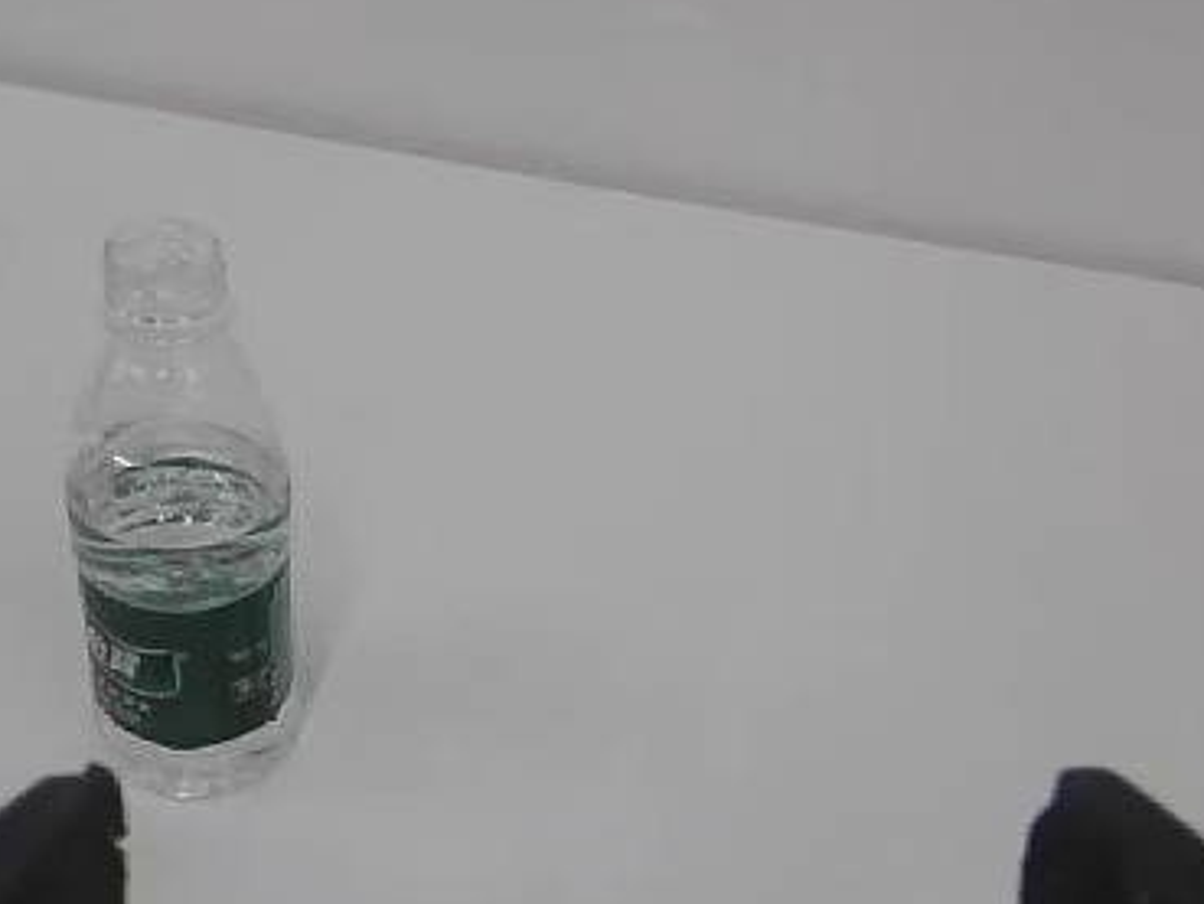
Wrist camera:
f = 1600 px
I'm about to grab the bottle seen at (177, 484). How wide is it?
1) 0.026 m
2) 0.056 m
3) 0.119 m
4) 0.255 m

2

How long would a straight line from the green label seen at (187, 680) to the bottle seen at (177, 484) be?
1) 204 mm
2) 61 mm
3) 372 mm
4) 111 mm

2

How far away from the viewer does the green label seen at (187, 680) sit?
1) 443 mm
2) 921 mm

1

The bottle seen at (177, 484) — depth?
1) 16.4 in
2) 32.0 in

1

